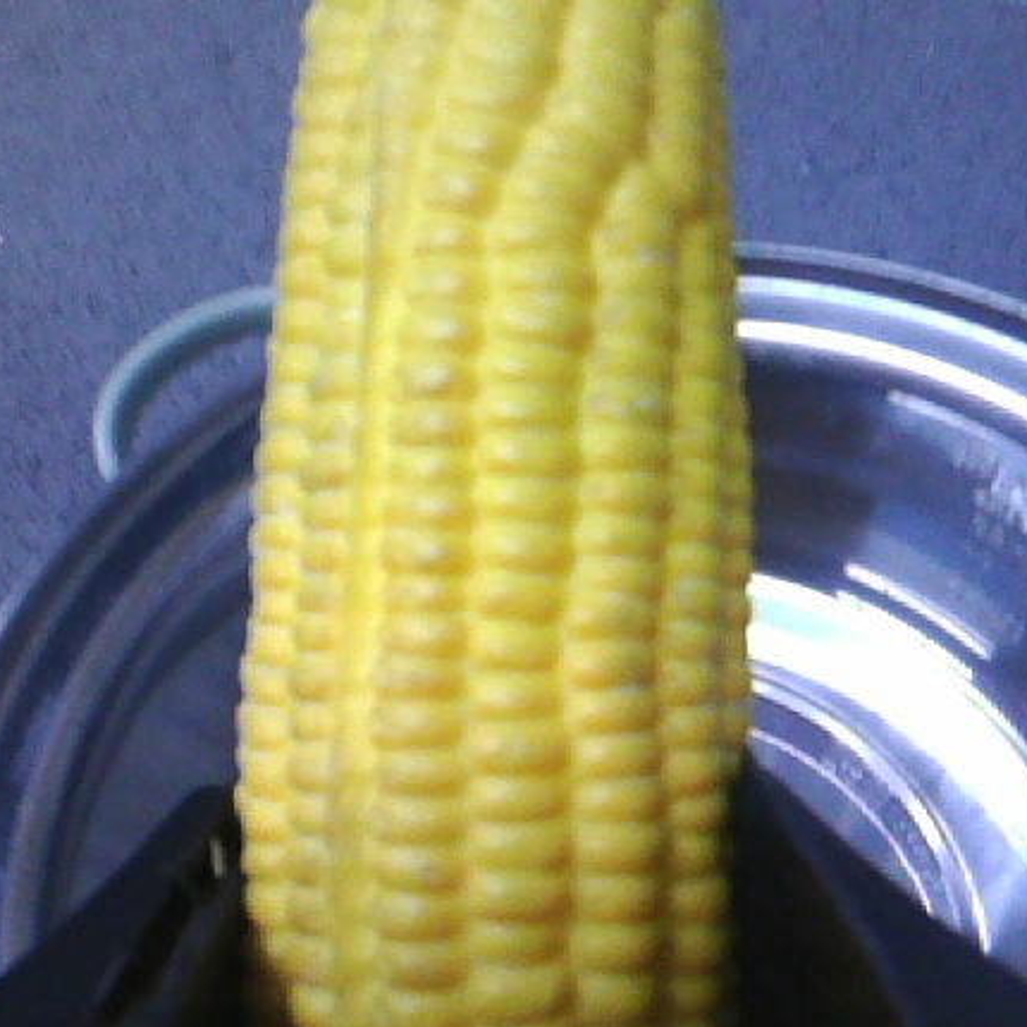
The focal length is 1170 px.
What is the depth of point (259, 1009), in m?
0.075
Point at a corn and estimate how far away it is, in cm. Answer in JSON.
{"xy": [497, 705], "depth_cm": 8.9}
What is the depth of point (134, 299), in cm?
44.6
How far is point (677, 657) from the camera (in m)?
0.094
